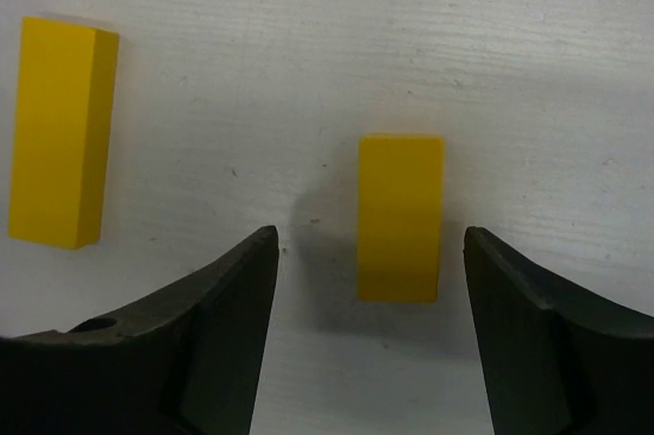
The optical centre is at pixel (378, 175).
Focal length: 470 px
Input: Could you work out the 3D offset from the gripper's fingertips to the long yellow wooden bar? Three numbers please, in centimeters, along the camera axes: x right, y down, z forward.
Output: [-10.1, -2.7, 0.0]
